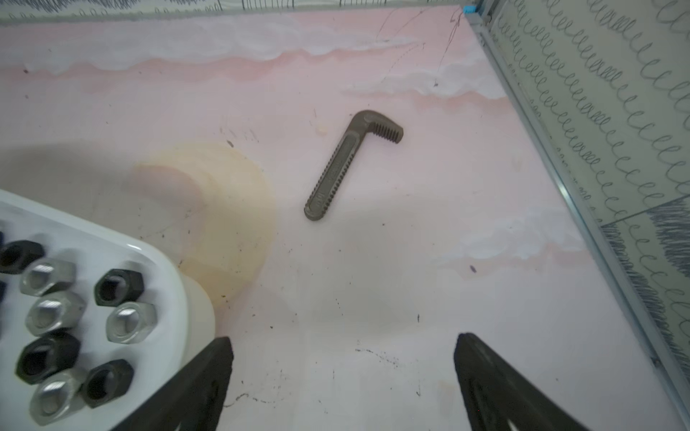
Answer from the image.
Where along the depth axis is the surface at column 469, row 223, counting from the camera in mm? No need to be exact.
216
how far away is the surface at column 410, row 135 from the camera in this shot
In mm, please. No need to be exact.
251
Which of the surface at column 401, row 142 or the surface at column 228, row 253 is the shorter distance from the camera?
surface at column 228, row 253
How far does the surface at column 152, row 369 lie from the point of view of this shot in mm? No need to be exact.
159
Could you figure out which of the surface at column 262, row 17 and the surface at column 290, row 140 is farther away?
surface at column 262, row 17
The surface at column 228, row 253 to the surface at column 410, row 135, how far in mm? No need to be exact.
200
